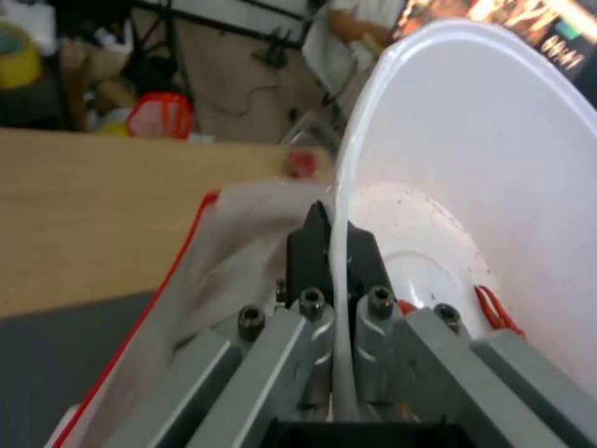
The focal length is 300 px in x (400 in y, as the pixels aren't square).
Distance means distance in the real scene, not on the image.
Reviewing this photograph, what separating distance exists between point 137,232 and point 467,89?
0.447 metres

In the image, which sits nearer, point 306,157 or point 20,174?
point 20,174

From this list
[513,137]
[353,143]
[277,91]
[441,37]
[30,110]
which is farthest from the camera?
[277,91]

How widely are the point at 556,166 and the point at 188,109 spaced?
1361 mm

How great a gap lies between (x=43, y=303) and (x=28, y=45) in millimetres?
561

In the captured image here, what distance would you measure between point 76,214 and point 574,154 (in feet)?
1.828

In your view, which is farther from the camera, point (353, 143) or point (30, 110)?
point (30, 110)

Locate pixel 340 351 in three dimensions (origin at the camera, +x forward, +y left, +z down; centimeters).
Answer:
(10.7, -1.5, 3.3)

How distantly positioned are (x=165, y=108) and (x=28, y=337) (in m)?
1.044

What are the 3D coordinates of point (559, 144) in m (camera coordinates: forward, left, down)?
(0.202, -0.178, -0.042)

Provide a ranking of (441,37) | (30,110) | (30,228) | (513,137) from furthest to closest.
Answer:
(30,110) > (30,228) > (513,137) > (441,37)

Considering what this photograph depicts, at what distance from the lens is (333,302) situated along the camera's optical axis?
0.111 meters

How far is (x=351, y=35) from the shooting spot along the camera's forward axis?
157.0 cm

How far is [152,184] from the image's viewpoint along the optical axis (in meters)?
0.514

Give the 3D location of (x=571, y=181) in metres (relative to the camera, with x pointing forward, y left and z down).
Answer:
(0.204, -0.188, -0.023)

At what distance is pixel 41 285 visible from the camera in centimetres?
36.9

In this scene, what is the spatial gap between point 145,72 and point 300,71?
1313 mm

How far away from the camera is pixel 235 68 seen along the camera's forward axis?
7.094ft

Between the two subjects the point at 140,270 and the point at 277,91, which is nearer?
the point at 140,270

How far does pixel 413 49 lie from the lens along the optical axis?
0.166 m

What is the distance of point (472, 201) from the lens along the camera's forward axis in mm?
236

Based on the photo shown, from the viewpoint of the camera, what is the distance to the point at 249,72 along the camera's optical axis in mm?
2216

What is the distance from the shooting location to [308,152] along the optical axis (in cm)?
66.6
